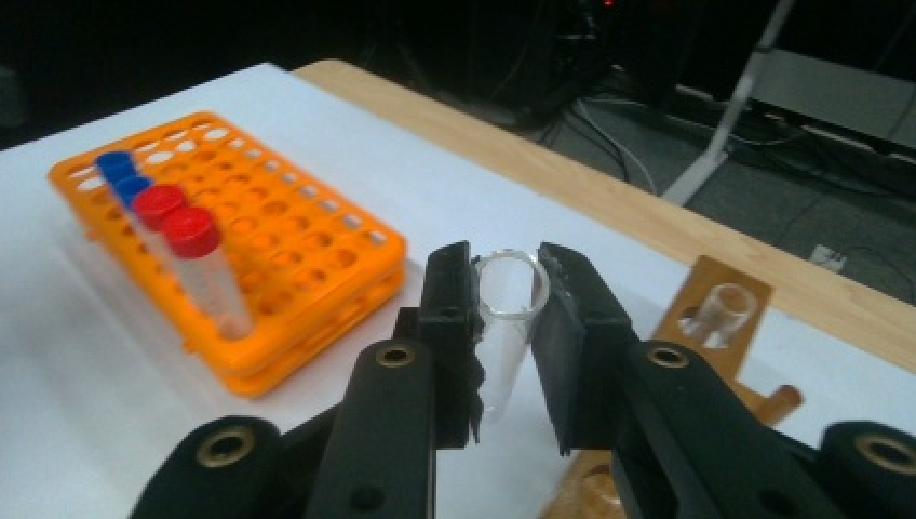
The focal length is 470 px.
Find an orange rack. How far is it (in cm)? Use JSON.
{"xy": [316, 254], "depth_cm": 27.5}
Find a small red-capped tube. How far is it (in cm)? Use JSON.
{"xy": [193, 234], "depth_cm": 17.9}
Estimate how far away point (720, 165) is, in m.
1.565
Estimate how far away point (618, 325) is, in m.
0.073
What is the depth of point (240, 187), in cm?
31.9
